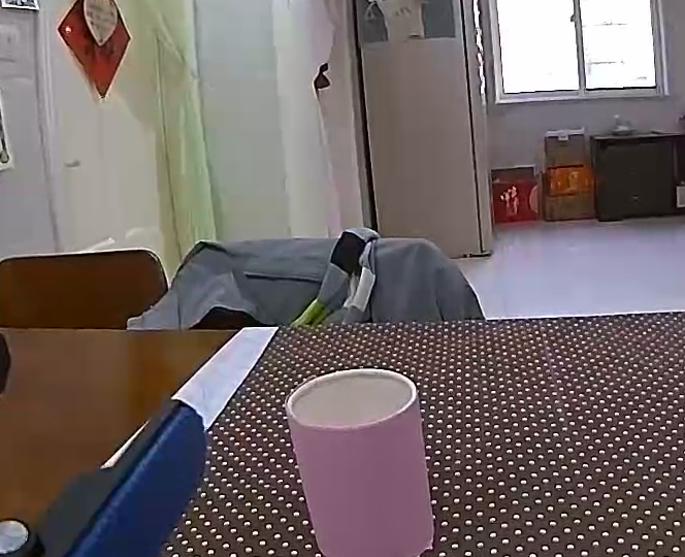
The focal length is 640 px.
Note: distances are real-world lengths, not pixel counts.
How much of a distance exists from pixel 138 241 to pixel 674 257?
2.879 meters

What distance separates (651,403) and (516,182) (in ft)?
14.538

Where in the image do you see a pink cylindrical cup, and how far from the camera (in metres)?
(360, 472), 0.398 metres

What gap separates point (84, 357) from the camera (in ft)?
2.803

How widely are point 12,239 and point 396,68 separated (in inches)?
114.32

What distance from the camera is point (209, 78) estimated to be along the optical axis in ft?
8.139

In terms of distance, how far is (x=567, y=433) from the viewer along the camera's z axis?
53.6 centimetres

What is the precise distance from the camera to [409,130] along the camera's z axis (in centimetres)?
390.4

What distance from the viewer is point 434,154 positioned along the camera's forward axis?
3917mm

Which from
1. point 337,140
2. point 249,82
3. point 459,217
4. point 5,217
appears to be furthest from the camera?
point 459,217

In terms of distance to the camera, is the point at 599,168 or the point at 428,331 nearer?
the point at 428,331

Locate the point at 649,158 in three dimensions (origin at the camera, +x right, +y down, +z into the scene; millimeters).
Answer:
(2293, -893, 4342)

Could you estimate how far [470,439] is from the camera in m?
0.554

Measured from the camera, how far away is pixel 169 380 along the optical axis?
29.68 inches

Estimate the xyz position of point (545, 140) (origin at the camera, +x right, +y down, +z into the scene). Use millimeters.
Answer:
(1555, -1065, 4675)

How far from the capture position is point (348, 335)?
0.840 m

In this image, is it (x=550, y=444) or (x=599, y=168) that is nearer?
(x=550, y=444)

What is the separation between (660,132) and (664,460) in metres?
4.621
